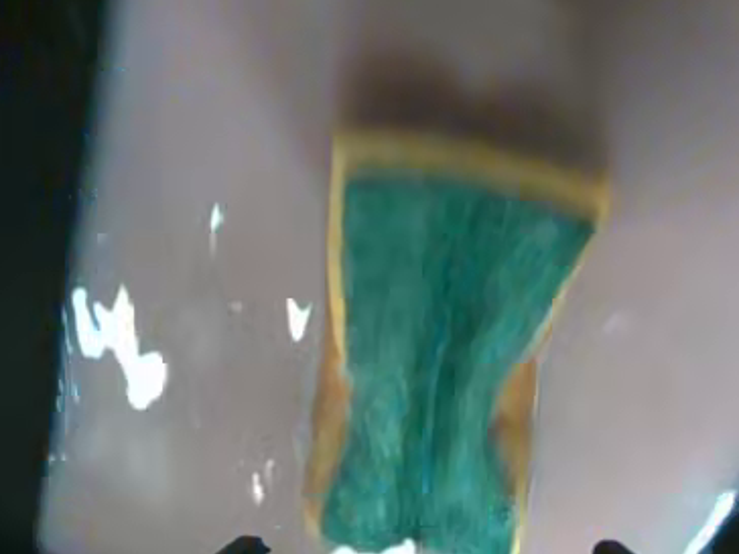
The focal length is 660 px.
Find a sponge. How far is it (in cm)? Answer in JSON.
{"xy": [459, 220], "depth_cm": 10.8}
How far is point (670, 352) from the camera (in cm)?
15.2
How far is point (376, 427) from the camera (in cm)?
12.5
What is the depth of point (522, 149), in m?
0.132
